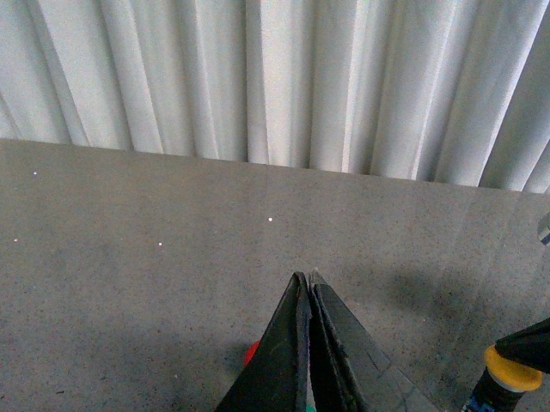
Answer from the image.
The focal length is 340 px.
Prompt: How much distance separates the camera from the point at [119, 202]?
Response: 61.5 centimeters

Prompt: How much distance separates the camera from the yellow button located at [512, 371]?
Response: 26.0 centimeters

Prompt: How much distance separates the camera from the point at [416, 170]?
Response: 71.0 centimeters

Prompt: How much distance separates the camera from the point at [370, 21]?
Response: 58.1 centimeters

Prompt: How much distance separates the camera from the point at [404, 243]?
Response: 52.1 centimeters

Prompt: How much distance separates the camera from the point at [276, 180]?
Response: 69.9 centimeters

